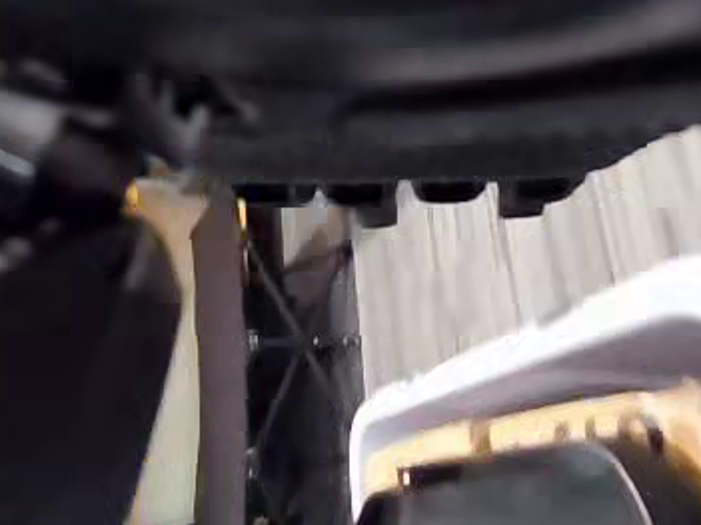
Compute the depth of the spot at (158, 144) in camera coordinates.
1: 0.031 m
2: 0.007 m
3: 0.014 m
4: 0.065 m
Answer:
4
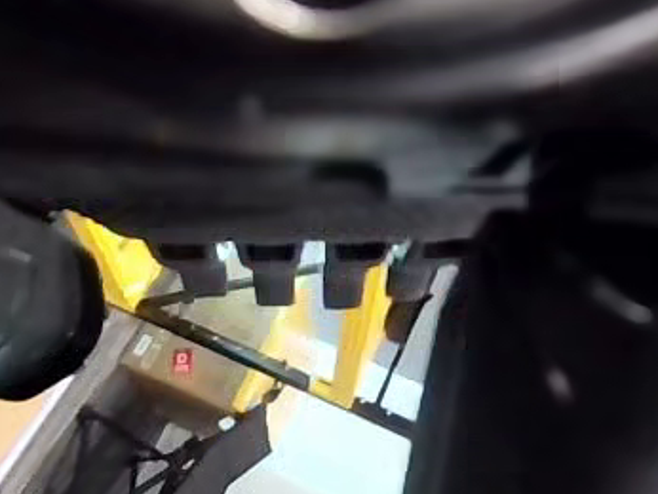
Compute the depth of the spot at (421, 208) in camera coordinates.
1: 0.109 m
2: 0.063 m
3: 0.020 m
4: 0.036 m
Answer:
2
